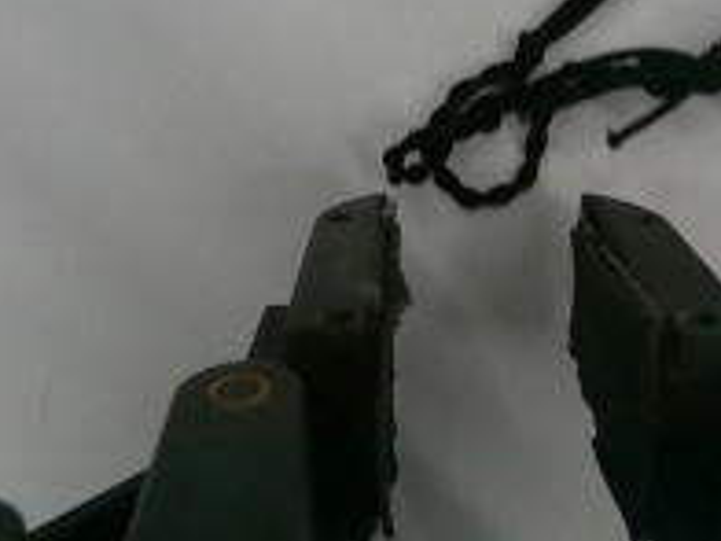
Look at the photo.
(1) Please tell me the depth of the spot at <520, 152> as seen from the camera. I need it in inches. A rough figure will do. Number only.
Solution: 5
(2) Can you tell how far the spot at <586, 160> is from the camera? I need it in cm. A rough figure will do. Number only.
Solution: 12
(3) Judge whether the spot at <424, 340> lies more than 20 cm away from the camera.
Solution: No
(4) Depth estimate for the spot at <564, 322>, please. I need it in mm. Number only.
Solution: 120
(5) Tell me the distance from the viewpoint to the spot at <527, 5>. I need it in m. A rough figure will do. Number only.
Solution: 0.11
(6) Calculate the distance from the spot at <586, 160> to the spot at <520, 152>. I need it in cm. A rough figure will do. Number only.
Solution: 1
